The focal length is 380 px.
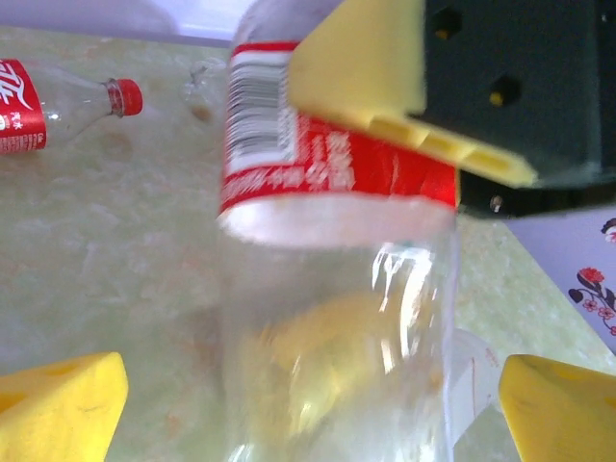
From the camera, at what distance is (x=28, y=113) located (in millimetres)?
253

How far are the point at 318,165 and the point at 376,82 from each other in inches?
1.07

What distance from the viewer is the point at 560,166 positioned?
73mm

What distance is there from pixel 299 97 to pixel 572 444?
9.2 centimetres

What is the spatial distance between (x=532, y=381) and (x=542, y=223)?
64.8 centimetres

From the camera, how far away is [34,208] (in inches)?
10.58

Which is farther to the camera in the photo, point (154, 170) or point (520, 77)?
point (154, 170)

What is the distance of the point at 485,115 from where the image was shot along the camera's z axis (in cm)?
7.2

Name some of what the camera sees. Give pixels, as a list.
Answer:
- clear plastic bottle (327,289)

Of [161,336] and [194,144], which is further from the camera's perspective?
[194,144]

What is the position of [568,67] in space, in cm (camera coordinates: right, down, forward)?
(4.9, -3.1, 7.1)

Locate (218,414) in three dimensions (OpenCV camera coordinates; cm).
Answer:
(-6.0, 12.2, 24.9)

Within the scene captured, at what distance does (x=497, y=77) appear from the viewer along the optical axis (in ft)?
0.235

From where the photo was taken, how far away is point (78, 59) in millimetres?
370

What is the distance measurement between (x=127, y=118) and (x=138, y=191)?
8.7 cm

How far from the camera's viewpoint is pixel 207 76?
1.481 ft

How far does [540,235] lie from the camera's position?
2.063ft
